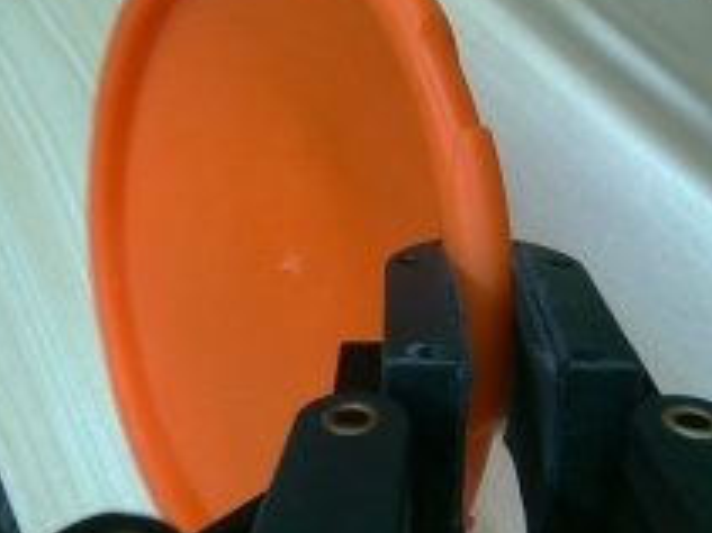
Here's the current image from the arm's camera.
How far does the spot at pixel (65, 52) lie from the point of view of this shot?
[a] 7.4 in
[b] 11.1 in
[b]
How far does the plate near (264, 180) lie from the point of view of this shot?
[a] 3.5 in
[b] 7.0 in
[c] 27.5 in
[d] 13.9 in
[b]
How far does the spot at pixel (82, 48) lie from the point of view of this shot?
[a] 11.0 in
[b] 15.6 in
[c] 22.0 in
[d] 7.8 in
[a]
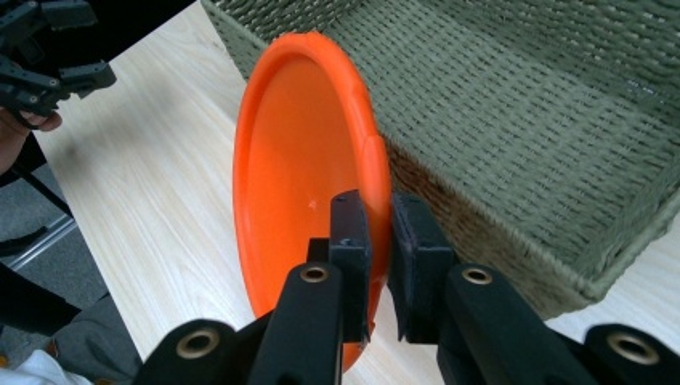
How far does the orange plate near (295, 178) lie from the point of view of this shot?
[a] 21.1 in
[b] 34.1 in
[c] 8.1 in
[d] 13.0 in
[c]
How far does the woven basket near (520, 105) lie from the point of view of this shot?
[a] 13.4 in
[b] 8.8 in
[a]
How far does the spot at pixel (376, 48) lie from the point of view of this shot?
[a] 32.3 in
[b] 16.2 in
[b]
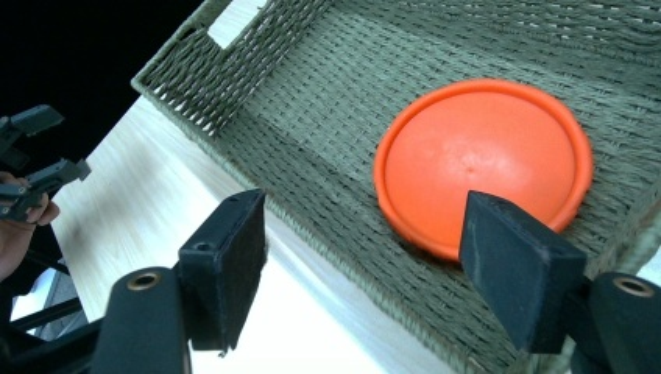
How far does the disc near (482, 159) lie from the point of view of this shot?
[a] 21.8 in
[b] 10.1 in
[b]
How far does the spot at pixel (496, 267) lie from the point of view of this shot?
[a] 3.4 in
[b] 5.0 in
[a]
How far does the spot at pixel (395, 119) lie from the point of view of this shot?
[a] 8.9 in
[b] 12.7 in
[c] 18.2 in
[b]
